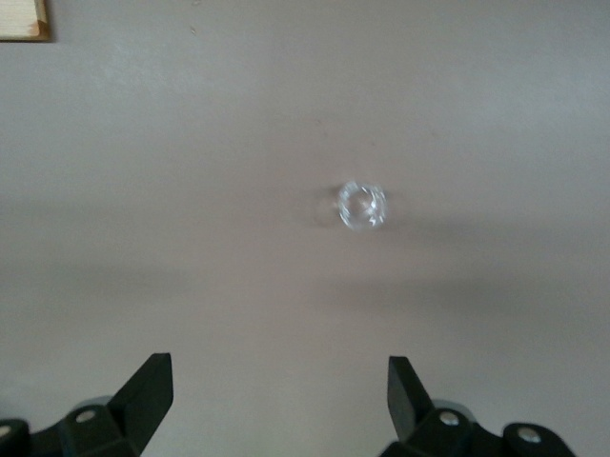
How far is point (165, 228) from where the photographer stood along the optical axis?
1.475 ft

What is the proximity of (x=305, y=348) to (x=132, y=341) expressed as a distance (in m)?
0.230

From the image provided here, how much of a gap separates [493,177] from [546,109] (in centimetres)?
9.2

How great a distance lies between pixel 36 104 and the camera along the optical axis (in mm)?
415

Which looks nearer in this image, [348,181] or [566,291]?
[348,181]

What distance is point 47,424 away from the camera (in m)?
0.523

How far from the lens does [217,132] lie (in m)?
0.421

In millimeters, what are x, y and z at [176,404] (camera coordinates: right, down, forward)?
(-183, 244, 512)

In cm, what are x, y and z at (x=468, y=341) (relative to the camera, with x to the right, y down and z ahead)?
(21.2, 14.7, 48.2)

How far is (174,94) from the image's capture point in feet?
1.348

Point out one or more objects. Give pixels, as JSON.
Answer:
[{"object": "glass", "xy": [361, 206]}]

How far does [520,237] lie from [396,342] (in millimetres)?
202

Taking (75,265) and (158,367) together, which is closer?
(158,367)

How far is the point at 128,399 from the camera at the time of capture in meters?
0.113

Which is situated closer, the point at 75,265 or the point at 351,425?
the point at 75,265

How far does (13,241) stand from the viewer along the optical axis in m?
0.456

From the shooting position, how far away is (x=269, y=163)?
42.8cm

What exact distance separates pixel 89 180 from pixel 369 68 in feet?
1.148
